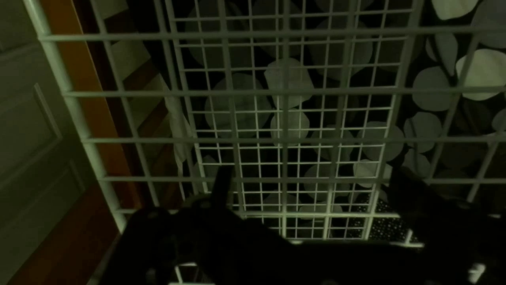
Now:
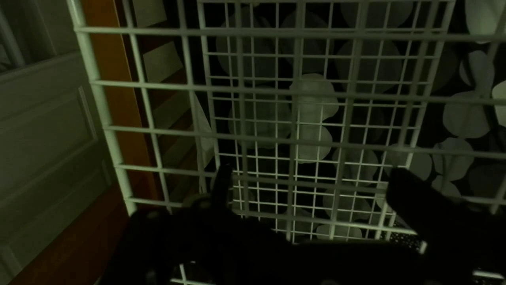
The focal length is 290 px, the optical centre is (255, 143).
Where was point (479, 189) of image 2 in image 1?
[447, 158]
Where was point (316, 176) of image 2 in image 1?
[298, 162]
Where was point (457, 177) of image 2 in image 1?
[427, 148]
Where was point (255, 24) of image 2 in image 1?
[227, 12]
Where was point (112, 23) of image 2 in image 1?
[71, 16]
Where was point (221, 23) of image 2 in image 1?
[190, 11]
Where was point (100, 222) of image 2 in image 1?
[82, 229]
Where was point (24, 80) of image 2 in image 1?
out of view
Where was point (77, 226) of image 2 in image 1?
[57, 236]
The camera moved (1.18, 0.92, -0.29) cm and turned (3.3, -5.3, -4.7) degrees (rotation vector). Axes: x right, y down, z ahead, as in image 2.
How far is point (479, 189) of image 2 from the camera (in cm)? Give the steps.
Same point in image 1: (447, 158)
Lens distortion: small
With the camera's turn undone = (447, 158) rotated by (-3.3, 5.3, 4.7) degrees = (487, 195)
Shift in x = 487 - 479 = 8 px, too small to triangulate
Estimated depth ~ 52.1 cm
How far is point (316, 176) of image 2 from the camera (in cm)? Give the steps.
Same point in image 1: (298, 162)
Lens distortion: small
With the camera's turn undone = (298, 162) rotated by (-3.3, 5.3, 4.7) degrees = (324, 184)
Shift in x = 324 - 316 = 8 px, too small to triangulate
Estimated depth ~ 55.7 cm
